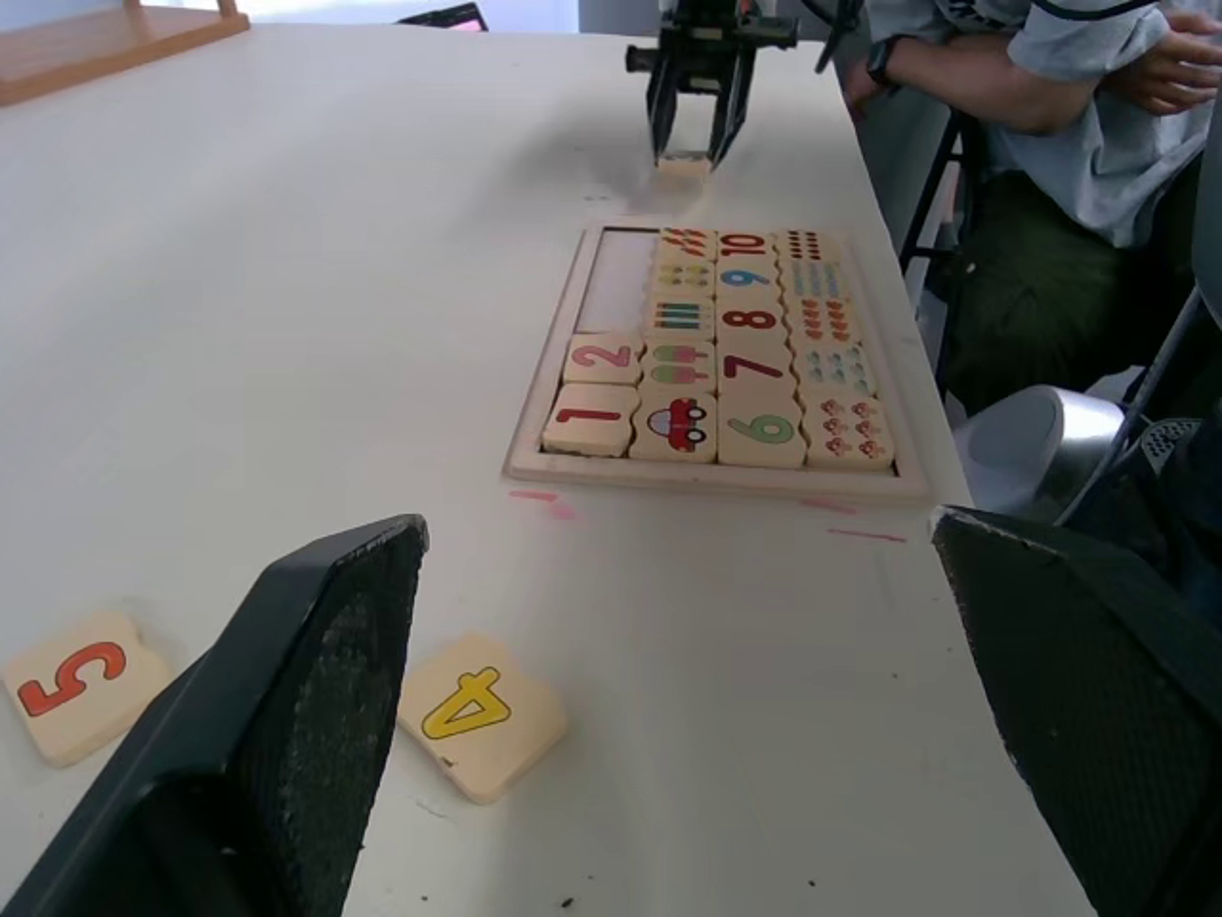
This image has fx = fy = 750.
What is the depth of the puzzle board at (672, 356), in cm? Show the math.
True size ≈ 12.9 cm
Endpoints: (545, 349), (888, 368)
Size in the image = √((888 - 545)² + (368 - 349)²) = 344 px
Distance from the camera = focal length × true size / size in the image = 750 × 12.9 / 344 = 28.1 cm
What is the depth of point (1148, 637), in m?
0.064
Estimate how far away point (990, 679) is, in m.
0.088
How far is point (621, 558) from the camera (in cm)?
21.0
